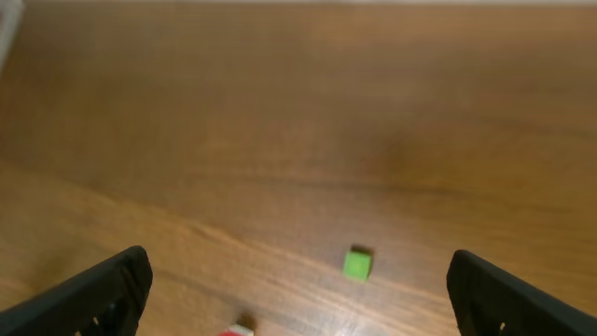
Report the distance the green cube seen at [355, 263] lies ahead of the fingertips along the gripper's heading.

The green cube seen at [355, 263]: 17.3 centimetres.

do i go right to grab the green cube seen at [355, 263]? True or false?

true

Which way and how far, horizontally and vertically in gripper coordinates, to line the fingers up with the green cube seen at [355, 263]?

The gripper should go 6.1 centimetres right and 17.3 centimetres down.

